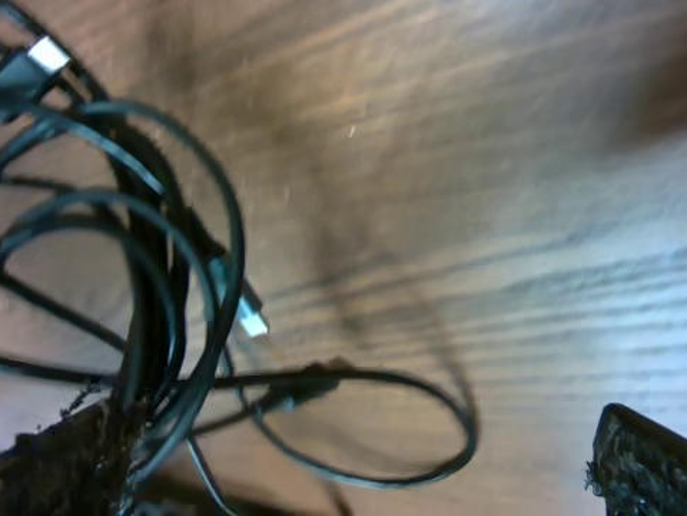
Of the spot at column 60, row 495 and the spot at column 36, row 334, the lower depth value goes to the spot at column 60, row 495.
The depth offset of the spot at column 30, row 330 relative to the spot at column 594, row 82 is 29 centimetres.
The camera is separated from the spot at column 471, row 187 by 15 centimetres.
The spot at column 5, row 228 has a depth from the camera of 32 centimetres.
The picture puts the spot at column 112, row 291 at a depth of 30 centimetres.
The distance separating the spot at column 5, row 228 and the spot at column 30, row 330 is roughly 12 centimetres.
